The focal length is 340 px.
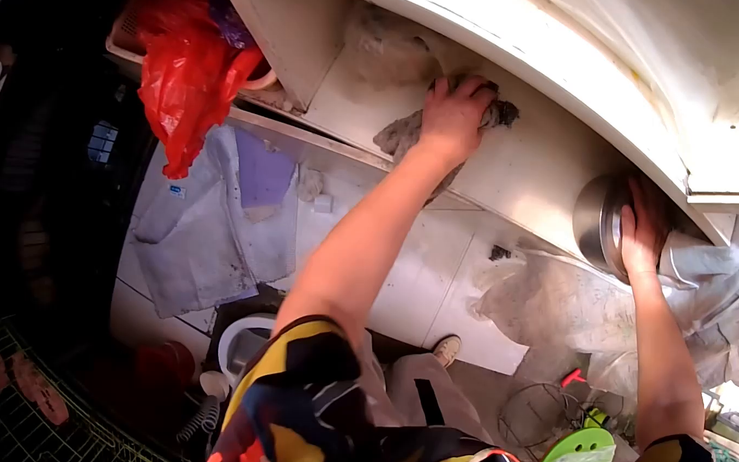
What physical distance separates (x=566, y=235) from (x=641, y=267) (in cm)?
15.9

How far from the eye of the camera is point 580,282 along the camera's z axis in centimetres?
55.9

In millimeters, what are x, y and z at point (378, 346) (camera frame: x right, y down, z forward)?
(27, 444, 1249)

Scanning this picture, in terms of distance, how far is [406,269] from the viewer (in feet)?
4.06

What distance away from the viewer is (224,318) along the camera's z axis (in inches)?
46.92

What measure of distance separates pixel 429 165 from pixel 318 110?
8.83 inches

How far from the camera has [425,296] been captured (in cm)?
122.6

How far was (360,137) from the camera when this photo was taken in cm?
49.4

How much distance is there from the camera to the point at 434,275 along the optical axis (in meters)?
1.23

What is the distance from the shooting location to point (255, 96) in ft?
1.58

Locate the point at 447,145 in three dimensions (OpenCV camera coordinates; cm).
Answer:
(8.8, -9.9, 37.1)

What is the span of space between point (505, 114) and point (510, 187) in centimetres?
14.4

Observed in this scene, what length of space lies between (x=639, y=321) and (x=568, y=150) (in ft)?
1.02

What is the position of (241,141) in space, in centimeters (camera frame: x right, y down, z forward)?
(-46.9, -31.7, 112.2)

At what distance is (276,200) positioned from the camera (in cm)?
116.5

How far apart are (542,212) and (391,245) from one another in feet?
1.05

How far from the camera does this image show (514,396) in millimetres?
1218
